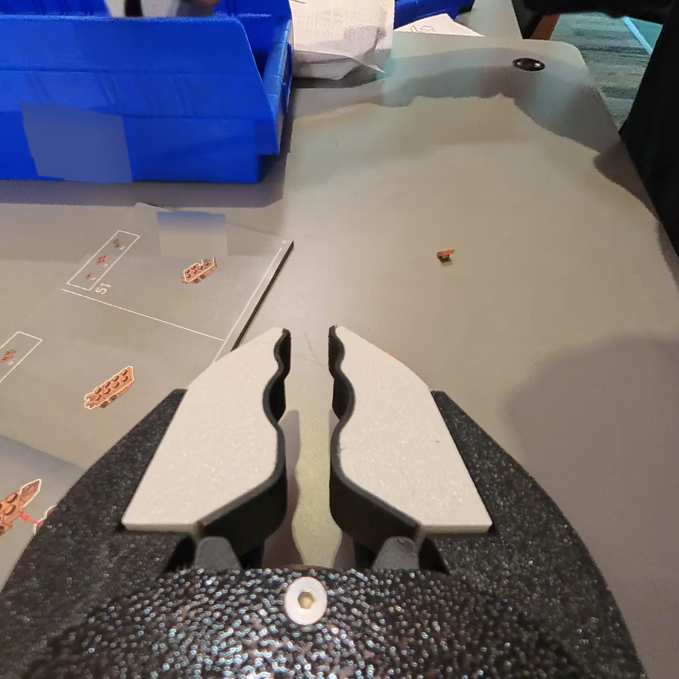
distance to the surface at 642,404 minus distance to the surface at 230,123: -47 mm
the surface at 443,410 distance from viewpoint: 89 mm
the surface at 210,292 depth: 218 mm
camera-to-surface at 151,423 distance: 78 mm
